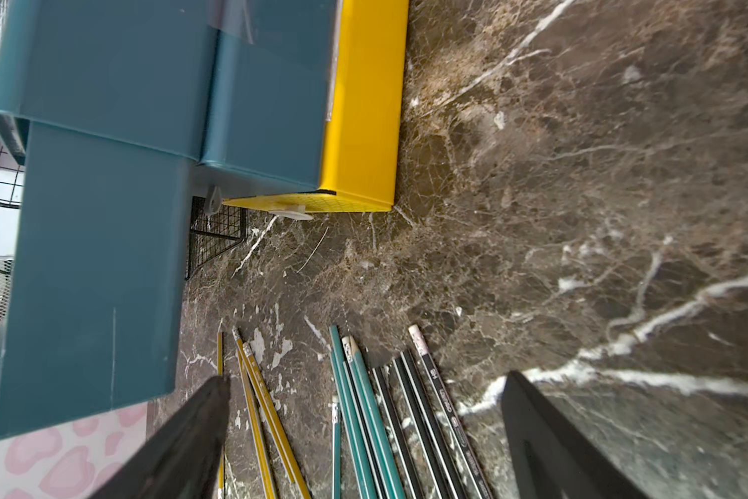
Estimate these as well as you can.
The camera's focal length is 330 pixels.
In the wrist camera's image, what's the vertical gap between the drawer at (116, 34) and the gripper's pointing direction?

Up: 8.5 cm

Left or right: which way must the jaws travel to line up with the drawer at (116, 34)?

Left

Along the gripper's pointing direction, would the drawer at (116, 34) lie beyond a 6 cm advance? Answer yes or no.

Yes

